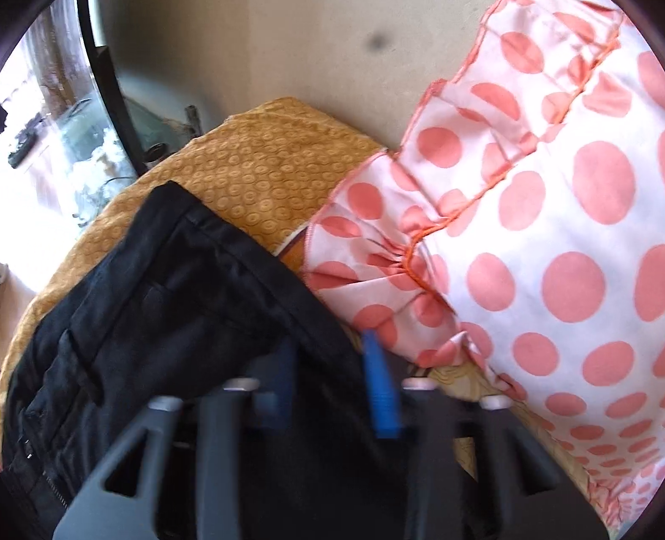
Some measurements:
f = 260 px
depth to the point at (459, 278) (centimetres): 11
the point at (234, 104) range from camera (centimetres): 33
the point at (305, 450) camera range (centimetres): 10
